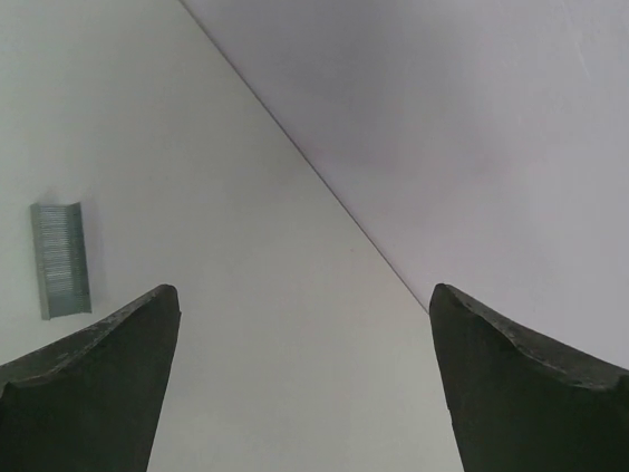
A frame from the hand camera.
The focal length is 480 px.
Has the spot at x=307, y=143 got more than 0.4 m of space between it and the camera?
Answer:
no
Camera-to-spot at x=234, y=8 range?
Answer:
0.188 m
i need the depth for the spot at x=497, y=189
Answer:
0.205 m
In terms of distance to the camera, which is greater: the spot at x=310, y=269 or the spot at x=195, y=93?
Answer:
the spot at x=310, y=269
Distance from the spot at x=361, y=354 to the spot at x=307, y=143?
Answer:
0.114 m
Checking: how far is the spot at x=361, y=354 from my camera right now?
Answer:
0.257 m
